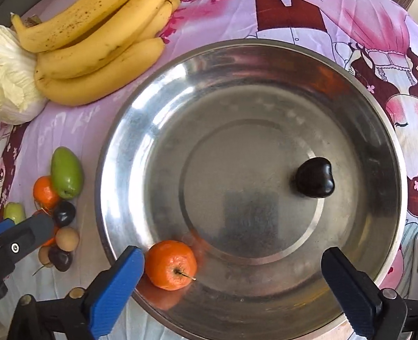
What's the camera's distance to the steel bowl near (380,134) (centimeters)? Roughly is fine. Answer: Around 12 centimeters.
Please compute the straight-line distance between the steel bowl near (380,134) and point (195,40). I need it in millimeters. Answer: Around 202 millimeters.
